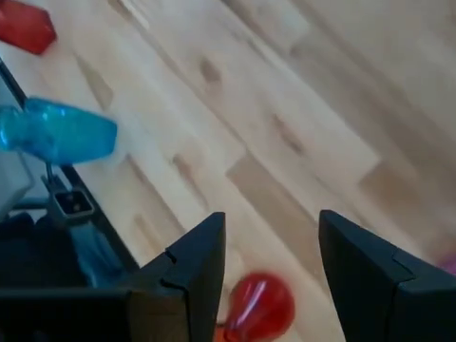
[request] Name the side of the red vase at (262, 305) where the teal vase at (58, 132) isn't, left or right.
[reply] right
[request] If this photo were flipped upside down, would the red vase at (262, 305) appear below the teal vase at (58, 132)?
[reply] no
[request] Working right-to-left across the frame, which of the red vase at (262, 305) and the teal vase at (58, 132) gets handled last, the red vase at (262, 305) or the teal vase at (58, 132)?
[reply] the teal vase
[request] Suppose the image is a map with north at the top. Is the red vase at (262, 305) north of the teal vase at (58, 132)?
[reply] no
